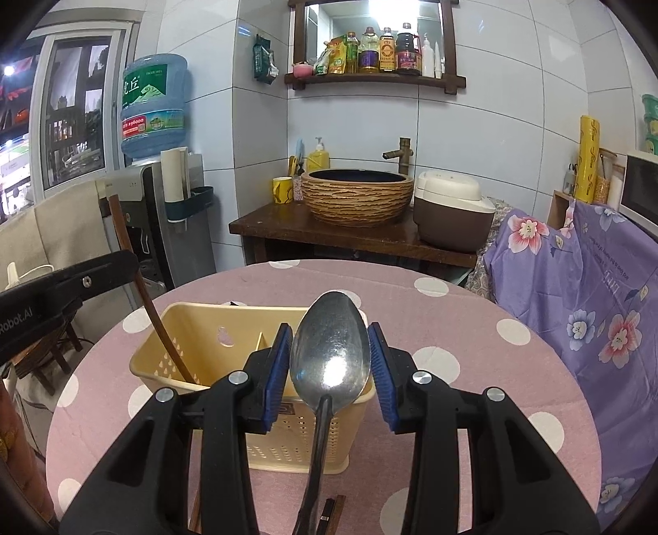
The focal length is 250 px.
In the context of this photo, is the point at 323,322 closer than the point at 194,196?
Yes

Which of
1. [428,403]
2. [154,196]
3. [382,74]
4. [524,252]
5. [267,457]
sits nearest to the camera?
[428,403]

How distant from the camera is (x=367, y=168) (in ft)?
3.400

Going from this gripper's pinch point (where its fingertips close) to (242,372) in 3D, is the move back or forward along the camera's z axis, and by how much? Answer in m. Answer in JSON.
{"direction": "back", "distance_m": 0.050}

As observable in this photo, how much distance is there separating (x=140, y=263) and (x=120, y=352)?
69.6 cm

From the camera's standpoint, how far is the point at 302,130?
1.038 m

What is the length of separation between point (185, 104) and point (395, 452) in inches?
45.33

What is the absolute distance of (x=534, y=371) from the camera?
25.6 centimetres

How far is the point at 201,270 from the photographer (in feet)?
3.076

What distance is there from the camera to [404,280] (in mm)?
489

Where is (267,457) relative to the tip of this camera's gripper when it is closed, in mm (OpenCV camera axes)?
(-53, 124, 34)

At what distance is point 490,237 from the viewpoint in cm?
62.2

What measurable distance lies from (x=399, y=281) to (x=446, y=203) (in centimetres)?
23.8

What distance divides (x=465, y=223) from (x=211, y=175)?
85.5 cm

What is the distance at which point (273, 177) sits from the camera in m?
1.037

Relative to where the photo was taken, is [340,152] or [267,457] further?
[340,152]

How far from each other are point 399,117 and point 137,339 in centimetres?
111.6

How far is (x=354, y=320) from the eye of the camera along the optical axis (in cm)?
11.3

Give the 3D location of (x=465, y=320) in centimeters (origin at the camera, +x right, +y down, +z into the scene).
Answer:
(22.8, 9.3, 37.5)

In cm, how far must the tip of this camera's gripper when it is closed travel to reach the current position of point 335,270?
39.6

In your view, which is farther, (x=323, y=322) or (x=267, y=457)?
(x=267, y=457)

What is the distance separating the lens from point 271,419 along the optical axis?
0.223 ft

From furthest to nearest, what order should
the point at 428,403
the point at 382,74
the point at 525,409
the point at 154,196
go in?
the point at 382,74 > the point at 154,196 > the point at 525,409 > the point at 428,403

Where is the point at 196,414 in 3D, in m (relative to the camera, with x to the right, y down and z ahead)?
(-0.043, 0.048, 0.063)

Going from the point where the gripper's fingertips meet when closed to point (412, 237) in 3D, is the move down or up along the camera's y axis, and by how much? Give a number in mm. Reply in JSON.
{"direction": "up", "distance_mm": 117}

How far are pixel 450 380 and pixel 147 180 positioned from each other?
88.3 cm

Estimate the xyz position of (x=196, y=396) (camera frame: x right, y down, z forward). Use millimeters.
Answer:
(-47, 46, 71)
